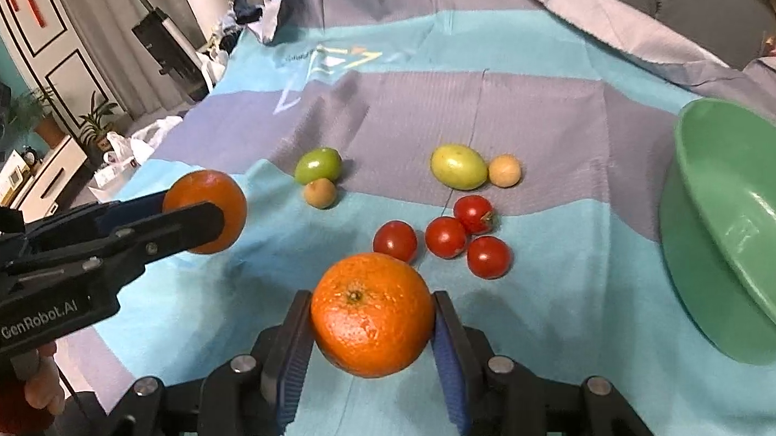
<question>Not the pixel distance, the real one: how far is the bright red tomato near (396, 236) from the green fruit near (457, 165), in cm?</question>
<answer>Approx. 7.6cm</answer>
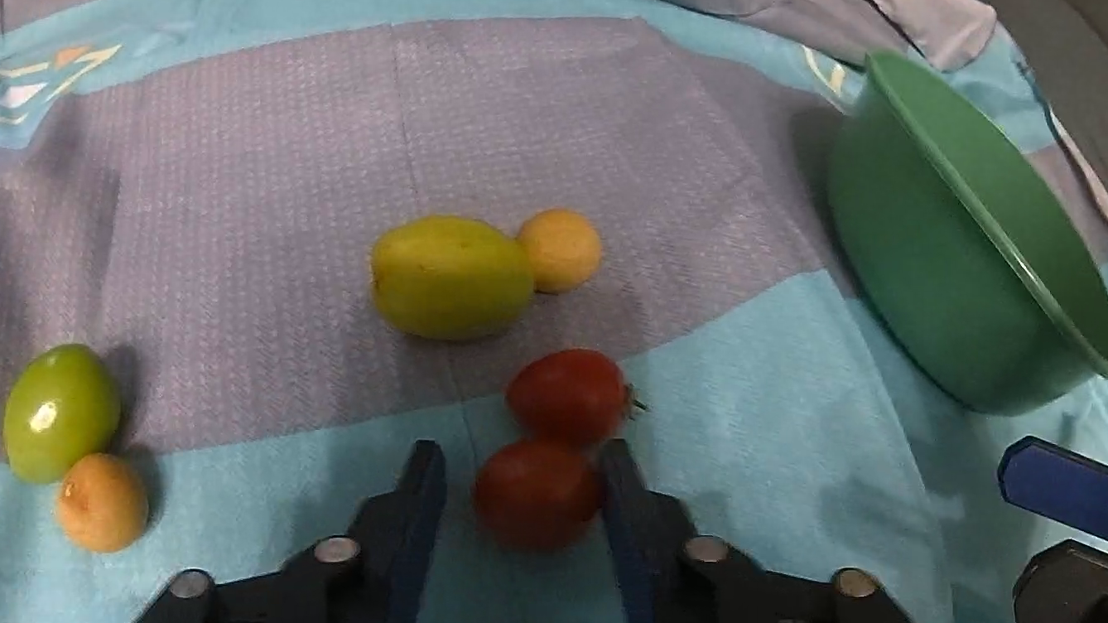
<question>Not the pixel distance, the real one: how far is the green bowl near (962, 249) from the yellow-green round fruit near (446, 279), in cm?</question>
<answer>Approx. 17.2cm</answer>
